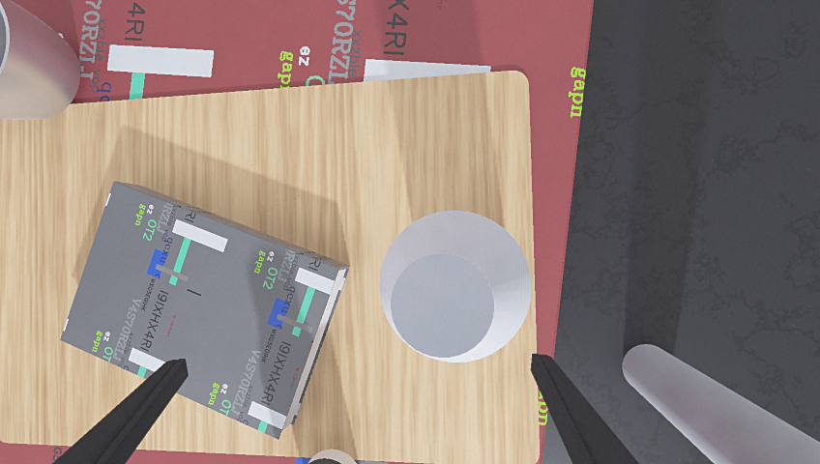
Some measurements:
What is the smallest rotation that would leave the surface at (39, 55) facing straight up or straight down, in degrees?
86
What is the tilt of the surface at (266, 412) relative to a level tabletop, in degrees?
0
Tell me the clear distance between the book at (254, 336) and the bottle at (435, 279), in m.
0.052
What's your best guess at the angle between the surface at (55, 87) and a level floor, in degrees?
79
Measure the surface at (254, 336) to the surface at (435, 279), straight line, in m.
0.232
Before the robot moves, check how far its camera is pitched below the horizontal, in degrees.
81
